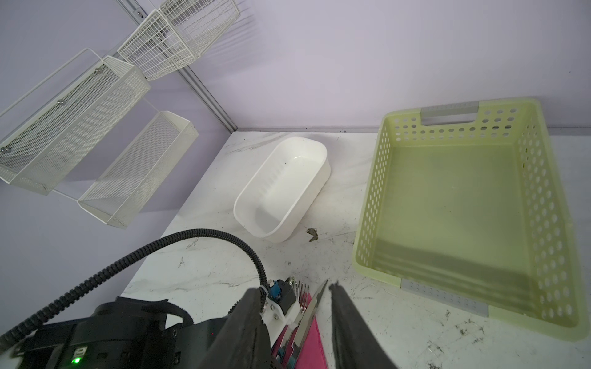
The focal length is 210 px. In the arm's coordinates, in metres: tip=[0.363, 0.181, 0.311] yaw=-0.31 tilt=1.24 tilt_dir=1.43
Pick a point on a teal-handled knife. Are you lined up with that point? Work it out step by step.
Teal-handled knife: at (310, 311)
Where the gripper would land if lowered straight down: (383, 348)
Gap right in the picture ≈ -0.105 m
Gap up in the picture ≈ 0.052 m
Picture right, in the arm's axes = (cos(yaw), sin(yaw)) = (cos(-0.31), sin(-0.31)) = (0.952, -0.305)
Picture up, in the arm's axes = (-sin(yaw), cos(yaw)) = (0.305, 0.952)
Move = gap right × picture right + gap up × picture up = -0.105 × (0.952, -0.305) + 0.052 × (0.305, 0.952) = (-0.084, 0.082) m
Target = tip + move = (0.363, 0.181) + (-0.084, 0.082) = (0.279, 0.263) m
Length of the move = √((-0.084)² + 0.082²) = 0.117 m
Lined up (within 0.02 m)? 0.117 ≥ 0.02, so no
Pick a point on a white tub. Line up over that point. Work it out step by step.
White tub: at (274, 201)
Where the gripper would land if lowered straight down: (383, 348)
Gap right in the picture ≈ -0.184 m
Gap up in the picture ≈ 0.291 m
Picture right, in the arm's axes = (cos(yaw), sin(yaw)) = (cos(-0.31), sin(-0.31)) = (0.952, -0.305)
Picture up, in the arm's axes = (-sin(yaw), cos(yaw)) = (0.305, 0.952)
Move = gap right × picture right + gap up × picture up = -0.184 × (0.952, -0.305) + 0.291 × (0.305, 0.952) = (-0.086, 0.333) m
Target = tip + move = (0.363, 0.181) + (-0.086, 0.333) = (0.277, 0.514) m
Length of the move = √((-0.086)² + 0.333²) = 0.344 m
Already lined up (within 0.02 m)? 0.344 ≥ 0.02, so no
